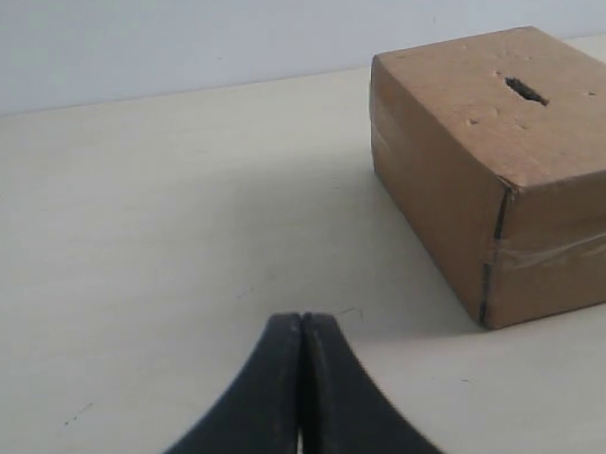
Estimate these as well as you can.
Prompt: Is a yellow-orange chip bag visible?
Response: no

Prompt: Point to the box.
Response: (532, 196)

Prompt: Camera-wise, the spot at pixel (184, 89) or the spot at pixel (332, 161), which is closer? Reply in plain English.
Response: The spot at pixel (332, 161) is closer.

